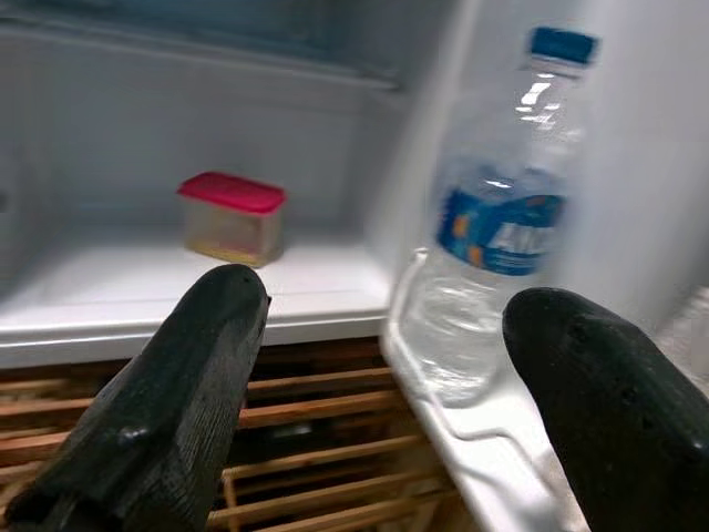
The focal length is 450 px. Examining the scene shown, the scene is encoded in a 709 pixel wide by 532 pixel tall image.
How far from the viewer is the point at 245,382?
8.8 centimetres

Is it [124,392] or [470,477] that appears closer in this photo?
[124,392]

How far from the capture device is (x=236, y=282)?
88mm

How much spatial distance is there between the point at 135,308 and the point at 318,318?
150 millimetres

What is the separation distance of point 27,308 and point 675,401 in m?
0.40

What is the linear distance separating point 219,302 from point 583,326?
63mm

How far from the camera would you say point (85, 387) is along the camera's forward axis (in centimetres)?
33.9

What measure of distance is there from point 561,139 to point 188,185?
331mm

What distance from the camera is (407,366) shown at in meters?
0.30

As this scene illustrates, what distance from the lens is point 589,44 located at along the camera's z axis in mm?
195

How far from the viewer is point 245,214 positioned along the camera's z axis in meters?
0.41

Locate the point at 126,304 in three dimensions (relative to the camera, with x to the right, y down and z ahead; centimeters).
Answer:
(-18.6, 3.4, 36.3)

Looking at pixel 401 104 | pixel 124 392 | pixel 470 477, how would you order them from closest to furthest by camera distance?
pixel 124 392, pixel 470 477, pixel 401 104

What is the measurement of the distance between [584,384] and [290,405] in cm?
31.2

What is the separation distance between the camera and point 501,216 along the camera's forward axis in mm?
218

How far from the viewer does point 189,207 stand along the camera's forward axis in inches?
16.58

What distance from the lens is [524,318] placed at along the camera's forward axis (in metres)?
0.09

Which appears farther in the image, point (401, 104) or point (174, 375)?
point (401, 104)

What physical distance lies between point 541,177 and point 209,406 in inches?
7.94

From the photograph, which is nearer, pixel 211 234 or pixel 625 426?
pixel 625 426

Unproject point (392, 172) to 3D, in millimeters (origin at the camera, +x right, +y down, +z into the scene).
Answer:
(37, -87, 437)

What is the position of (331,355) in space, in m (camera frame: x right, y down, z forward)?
(-0.022, 0.087, 0.418)

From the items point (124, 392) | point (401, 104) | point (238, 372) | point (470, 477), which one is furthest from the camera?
point (401, 104)
